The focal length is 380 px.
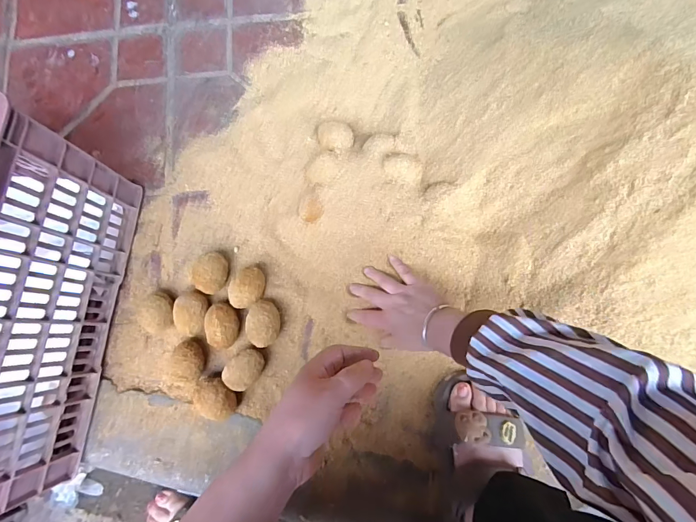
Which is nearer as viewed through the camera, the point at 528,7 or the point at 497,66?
the point at 497,66

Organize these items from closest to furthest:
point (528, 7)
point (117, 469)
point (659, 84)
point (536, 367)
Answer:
point (536, 367) → point (659, 84) → point (117, 469) → point (528, 7)

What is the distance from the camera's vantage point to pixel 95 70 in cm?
66.9

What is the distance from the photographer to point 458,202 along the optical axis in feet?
1.805

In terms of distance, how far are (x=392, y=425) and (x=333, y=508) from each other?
5.36 inches

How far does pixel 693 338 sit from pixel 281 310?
53.7 cm

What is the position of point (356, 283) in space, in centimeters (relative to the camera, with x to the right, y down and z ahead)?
(1.3, 3.3, 57.1)

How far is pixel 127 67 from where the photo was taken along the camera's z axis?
66.7 cm

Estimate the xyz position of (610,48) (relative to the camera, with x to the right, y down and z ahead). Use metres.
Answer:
(0.320, -0.258, 0.467)

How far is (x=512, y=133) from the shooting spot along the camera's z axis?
1.735 feet

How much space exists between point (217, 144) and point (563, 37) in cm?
52.5

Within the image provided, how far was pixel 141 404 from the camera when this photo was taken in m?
0.568

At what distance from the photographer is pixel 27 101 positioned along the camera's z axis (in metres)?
0.656

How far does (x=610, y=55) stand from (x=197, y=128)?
595 millimetres

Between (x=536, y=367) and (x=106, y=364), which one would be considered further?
(x=106, y=364)

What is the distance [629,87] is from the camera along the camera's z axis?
0.453m

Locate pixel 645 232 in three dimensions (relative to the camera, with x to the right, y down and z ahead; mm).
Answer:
(348, -33, 449)

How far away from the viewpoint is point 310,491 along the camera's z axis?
533mm

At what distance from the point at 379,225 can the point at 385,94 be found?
251 mm

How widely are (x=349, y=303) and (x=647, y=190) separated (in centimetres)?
39.6

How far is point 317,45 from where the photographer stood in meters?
0.657

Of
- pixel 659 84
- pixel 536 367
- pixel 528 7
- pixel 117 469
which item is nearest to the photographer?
pixel 536 367
